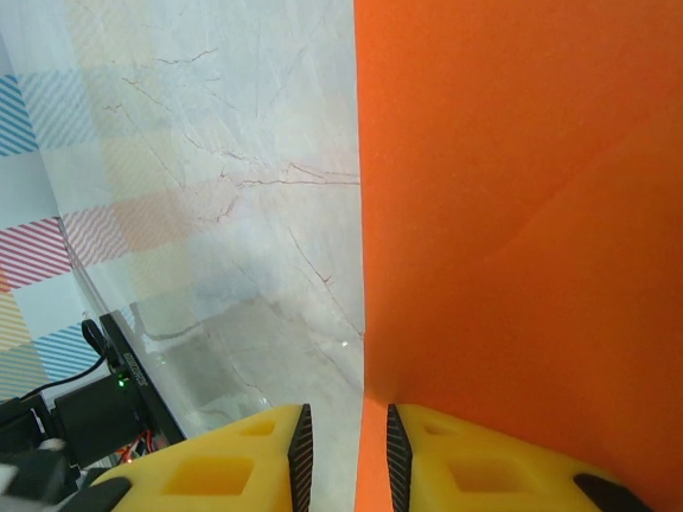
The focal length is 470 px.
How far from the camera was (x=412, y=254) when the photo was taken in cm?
7.7

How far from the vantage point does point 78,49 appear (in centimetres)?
22.3

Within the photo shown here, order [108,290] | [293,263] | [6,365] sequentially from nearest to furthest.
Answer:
1. [293,263]
2. [108,290]
3. [6,365]

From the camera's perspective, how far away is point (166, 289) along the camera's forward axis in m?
0.235

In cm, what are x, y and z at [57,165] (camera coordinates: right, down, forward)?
(-25.9, -8.3, 42.1)

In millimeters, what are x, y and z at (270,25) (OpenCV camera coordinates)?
(-14, -46, 92)

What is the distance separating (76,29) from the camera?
0.215 meters

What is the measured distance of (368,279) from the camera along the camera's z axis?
0.088m

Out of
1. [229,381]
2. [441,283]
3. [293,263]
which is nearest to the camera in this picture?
[441,283]

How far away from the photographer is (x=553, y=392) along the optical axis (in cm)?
6.5

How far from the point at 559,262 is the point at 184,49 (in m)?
0.115

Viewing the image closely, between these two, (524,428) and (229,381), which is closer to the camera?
(524,428)

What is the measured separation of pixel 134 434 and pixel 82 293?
0.984 ft

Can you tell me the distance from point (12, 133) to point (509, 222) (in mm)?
631

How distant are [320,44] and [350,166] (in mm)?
22

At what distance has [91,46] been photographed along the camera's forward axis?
202 millimetres

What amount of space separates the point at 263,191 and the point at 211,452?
0.216 ft

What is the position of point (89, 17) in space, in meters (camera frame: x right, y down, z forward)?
(-0.104, -0.099, 0.190)

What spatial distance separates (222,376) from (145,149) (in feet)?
0.331

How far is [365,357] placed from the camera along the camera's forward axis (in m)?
0.098

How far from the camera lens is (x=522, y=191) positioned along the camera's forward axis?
2.28 inches

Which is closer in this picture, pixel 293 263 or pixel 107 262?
pixel 293 263

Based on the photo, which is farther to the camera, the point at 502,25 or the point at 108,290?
the point at 108,290
